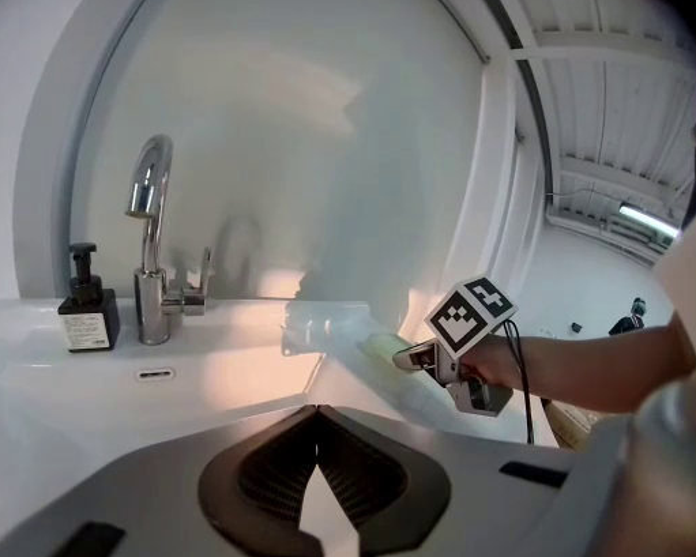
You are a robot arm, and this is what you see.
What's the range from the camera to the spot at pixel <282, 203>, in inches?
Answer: 19.8 in
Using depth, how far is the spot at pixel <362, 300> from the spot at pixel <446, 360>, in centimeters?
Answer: 57.6 cm
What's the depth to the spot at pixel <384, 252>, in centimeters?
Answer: 81.9 cm
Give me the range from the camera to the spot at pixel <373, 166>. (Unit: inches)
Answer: 26.3 in
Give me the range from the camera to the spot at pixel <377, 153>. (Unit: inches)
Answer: 26.2 in
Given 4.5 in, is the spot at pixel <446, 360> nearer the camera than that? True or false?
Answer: false
